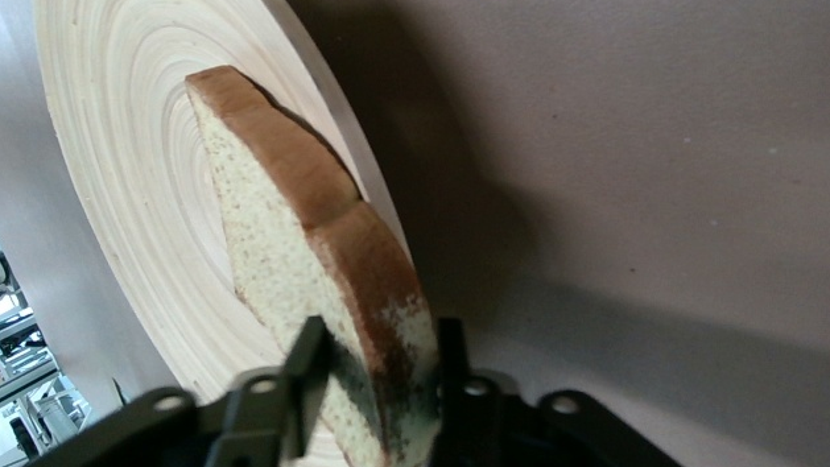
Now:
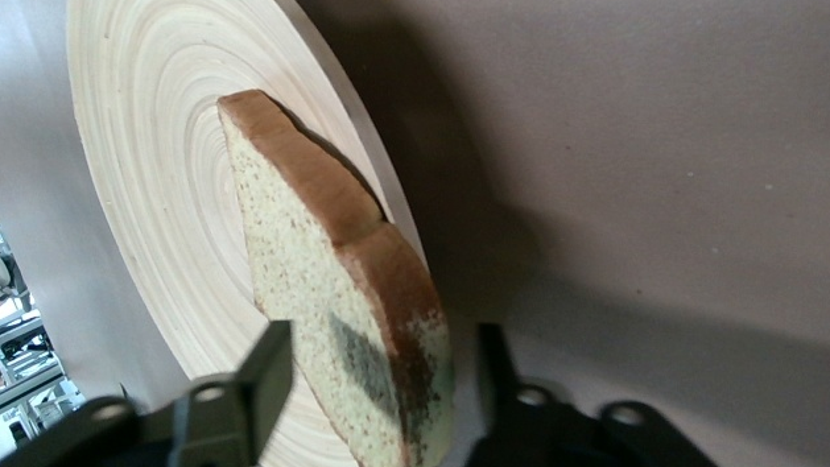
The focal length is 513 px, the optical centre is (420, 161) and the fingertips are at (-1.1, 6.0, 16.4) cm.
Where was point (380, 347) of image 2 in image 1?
[354, 336]
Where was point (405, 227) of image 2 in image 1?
[382, 206]
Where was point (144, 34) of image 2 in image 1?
[113, 18]
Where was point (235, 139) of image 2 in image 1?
[206, 119]
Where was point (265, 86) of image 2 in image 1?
[236, 63]
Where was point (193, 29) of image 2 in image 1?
[162, 10]
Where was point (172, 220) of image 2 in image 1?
[153, 215]
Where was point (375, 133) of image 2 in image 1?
[348, 107]
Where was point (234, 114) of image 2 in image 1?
[203, 92]
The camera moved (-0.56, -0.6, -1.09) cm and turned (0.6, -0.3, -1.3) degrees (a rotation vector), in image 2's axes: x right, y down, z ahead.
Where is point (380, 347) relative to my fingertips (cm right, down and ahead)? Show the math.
Same point in image 1: (354, 336)
Lens distortion: small
Without the rotation = (354, 336) rotated by (-0.6, 0.3, 1.3) degrees = (352, 340)
Parallax in x = 352 - 380 = -28 px
Pixels from centre = 352 - 420 = -68 px
Depth = (focal length * move right - pixels from centre * move ahead) / parallax = (513 * (-0.56) - (-68) * (-1.09)) / (-28) = (-287.28 - 74.12) / (-28) = -361.4 / (-28) = 12.9 cm
Right of the camera = (x - centre x) * depth / focal length = (380 - 420) * 12.9 / 513 = -1.0 cm
Down from the camera = (y - centre y) * depth / focal length = (347 - 161) * 12.9 / 513 = 4.7 cm
Offset = (right, down, depth) - fingertips = (-1.0, 4.7, 12.9) - (-1.1, 6.0, 16.4) = (0.1, -1.3, -3.5) cm
Between the fingers? maybe
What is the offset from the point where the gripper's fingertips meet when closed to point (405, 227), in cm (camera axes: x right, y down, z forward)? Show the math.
Same point in image 1: (382, 206)
Lens distortion: small
Without the rotation = (382, 206) rotated by (-0.6, 0.3, 1.3) degrees = (384, 211)
Parallax in x = 384 - 405 = -21 px
Pixels from centre = 384 - 420 = -36 px
Depth = (focal length * move right - pixels from centre * move ahead) / parallax = (513 * (-0.56) - (-36) * (-1.09)) / (-21) = (-287.28 - 39.24) / (-21) = -326.52 / (-21) = 15.5 cm
Right of the camera = (x - centre x) * depth / focal length = (405 - 420) * 15.5 / 513 = -0.5 cm
Down from the camera = (y - centre y) * depth / focal length = (227 - 161) * 15.5 / 513 = 2.0 cm
Offset = (right, down, depth) - fingertips = (-0.5, 2.0, 15.5) - (-1.1, 6.0, 16.4) = (0.6, -4.0, -0.9) cm
Between the fingers? no
